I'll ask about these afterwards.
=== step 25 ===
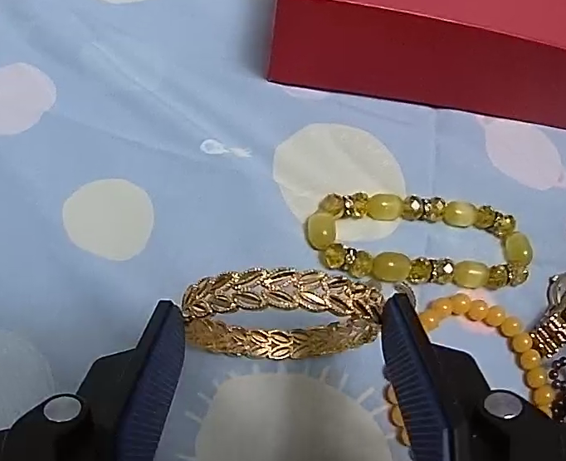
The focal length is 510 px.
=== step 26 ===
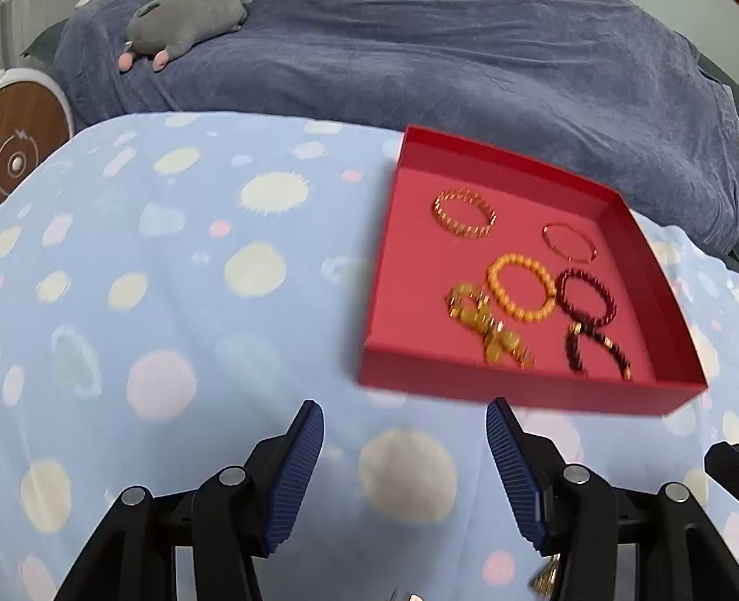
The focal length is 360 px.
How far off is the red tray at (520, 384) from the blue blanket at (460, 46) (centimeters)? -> Around 109 centimetres.
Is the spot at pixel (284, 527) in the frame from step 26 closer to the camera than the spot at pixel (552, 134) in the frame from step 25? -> Yep.
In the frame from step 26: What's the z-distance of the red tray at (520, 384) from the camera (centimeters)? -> Around 17 centimetres.
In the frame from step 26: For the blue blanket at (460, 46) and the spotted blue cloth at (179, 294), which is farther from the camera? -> The blue blanket.
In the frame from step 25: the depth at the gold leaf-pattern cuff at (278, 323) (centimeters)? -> Around 16 centimetres.
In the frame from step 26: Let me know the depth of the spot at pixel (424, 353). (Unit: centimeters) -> Around 16 centimetres.
